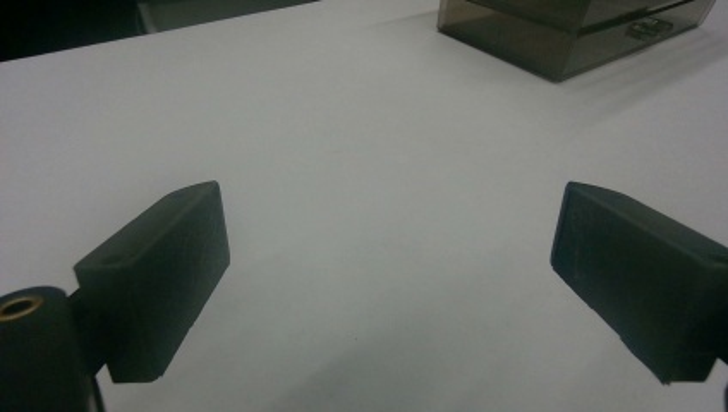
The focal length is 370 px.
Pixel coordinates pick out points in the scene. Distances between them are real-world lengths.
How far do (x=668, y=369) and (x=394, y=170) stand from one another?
14.7cm

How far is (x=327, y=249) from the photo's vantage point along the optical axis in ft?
0.514

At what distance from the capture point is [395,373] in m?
0.120

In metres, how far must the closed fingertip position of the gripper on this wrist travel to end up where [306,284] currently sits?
0.054

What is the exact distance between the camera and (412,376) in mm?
119

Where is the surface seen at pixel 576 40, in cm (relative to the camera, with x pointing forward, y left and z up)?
(25.6, -14.7, 11.5)

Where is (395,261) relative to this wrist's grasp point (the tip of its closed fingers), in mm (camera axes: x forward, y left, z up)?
(42, -3, -21)

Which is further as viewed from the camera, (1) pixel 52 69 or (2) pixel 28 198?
(1) pixel 52 69

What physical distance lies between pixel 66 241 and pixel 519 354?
7.28 inches

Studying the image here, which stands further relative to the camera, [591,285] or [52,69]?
[52,69]

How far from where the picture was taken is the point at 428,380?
0.388 feet

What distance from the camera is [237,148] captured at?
0.687ft

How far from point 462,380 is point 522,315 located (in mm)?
36

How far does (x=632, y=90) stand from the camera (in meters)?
0.276

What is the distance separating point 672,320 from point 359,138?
0.580 feet

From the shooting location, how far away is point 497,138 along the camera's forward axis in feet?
0.735

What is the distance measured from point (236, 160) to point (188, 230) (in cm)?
13.3

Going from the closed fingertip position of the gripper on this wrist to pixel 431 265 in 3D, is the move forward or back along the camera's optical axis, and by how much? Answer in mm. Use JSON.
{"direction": "forward", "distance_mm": 41}

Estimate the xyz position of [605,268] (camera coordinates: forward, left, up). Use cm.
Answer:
(7.7, -5.0, -1.3)

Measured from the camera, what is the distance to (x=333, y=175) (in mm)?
193

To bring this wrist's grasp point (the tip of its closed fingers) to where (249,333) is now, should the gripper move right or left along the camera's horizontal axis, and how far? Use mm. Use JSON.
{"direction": "left", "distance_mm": 49}

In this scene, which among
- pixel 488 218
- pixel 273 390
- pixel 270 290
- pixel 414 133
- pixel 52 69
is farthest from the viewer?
pixel 52 69

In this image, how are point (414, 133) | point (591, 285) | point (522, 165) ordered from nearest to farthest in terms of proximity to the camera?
point (591, 285), point (522, 165), point (414, 133)

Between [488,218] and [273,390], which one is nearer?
[273,390]

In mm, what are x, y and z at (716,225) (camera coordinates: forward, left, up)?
(174, -166, -9)

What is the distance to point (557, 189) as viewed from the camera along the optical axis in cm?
19.0

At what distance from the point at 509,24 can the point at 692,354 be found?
0.288 metres
